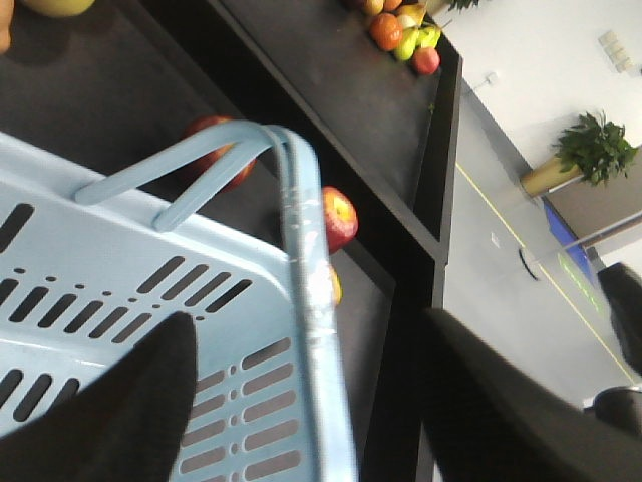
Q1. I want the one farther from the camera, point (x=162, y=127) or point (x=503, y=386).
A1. Point (x=162, y=127).

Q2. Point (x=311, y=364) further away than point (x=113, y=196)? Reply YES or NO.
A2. NO.

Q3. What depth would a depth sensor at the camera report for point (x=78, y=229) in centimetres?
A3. Roughly 24.2 centimetres.

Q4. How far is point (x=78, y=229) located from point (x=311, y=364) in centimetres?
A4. Roughly 14.4 centimetres.

